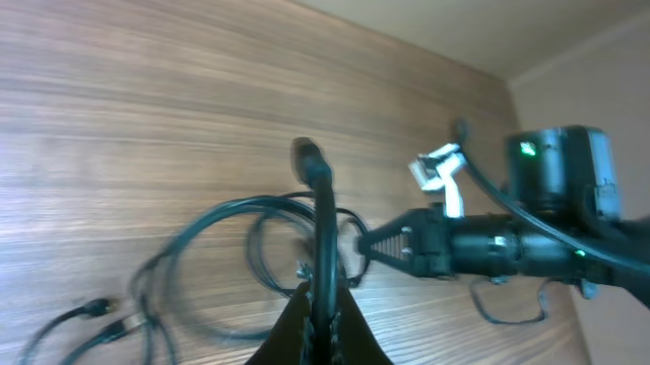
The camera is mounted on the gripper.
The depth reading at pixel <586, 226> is 234 mm.
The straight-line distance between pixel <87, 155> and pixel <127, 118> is 58 mm.
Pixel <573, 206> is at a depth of 244 mm.
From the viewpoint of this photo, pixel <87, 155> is 330 mm away.
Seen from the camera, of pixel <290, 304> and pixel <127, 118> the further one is pixel <127, 118>.
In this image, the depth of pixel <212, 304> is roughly 351 mm.
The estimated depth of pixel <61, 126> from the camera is 325 mm.
